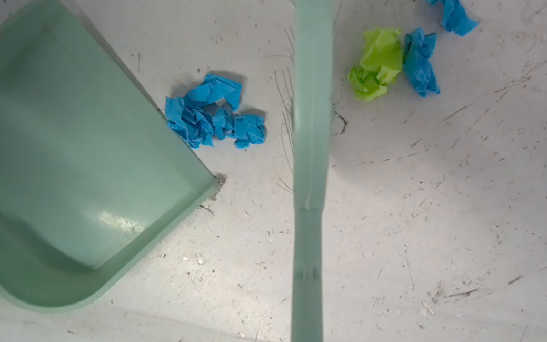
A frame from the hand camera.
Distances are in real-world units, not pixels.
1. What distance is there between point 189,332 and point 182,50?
about 0.176 m
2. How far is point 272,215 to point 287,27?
about 0.114 m
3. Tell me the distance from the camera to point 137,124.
about 0.236 m
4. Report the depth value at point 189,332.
about 0.250 m
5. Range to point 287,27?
about 0.227 m
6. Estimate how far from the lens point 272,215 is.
about 0.239 m
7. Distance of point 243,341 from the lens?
about 0.249 m
